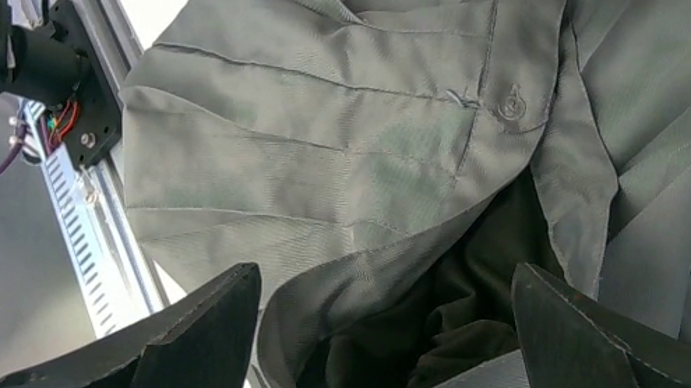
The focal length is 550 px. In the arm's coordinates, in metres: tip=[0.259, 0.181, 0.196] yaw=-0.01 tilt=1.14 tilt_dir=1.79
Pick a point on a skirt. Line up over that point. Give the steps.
Skirt: at (358, 143)
Where the gripper would land: (494, 293)
Offset right in the image ≈ -0.094 m
Offset up in the image ≈ 0.097 m
Image right, in the arm's axes = (cos(yaw), sin(yaw)) = (cos(-0.01), sin(-0.01)) = (1.000, -0.010)
Image up, in the arm's axes = (-sin(yaw), cos(yaw)) = (0.010, 1.000)
Move = offset right × image right + offset up × image up = -0.094 × (1.000, -0.010) + 0.097 × (0.010, 1.000) = (-0.093, 0.098) m
New position = tip + move = (0.259, 0.181) + (-0.093, 0.098) = (0.166, 0.279) m
Distance to move = √((-0.093)² + 0.098²) = 0.135 m
Lined up before moving (within 0.02 m)? 0.135 ≥ 0.02, so no
